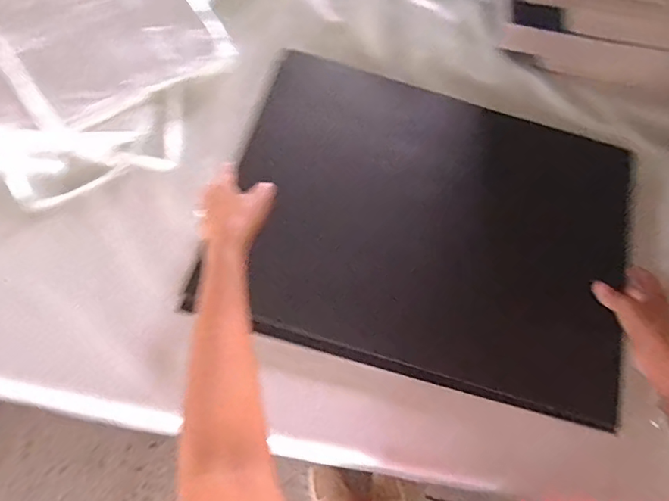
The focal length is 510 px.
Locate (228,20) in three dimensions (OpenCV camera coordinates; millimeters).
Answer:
(-147, -320, 709)

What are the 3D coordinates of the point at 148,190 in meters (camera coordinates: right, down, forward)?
(-0.224, -0.072, 0.615)

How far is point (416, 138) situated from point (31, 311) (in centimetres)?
49.8

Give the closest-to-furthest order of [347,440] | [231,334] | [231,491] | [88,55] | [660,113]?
1. [231,491]
2. [231,334]
3. [347,440]
4. [88,55]
5. [660,113]

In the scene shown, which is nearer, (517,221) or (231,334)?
(231,334)

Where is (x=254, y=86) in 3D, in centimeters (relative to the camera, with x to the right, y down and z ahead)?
(-10.3, -21.3, 66.3)

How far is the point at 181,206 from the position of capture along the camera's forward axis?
61.3cm

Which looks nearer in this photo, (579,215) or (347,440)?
(347,440)

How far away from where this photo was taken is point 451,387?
0.559 metres

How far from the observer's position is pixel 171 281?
0.586m

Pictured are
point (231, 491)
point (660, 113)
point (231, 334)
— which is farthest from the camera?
point (660, 113)

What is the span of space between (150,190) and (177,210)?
4.2 centimetres

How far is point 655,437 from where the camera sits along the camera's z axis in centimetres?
54.1

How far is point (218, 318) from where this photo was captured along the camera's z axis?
41.0 cm

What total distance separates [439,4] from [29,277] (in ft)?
2.206

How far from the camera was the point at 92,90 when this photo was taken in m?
0.626

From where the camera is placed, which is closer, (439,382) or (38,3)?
(439,382)

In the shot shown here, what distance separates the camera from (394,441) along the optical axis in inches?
21.28

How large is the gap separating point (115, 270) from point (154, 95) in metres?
0.228

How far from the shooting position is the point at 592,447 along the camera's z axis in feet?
1.767

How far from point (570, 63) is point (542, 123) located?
100 millimetres

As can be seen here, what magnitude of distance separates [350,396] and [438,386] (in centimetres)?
9.7

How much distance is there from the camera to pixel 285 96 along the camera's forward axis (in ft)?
2.199
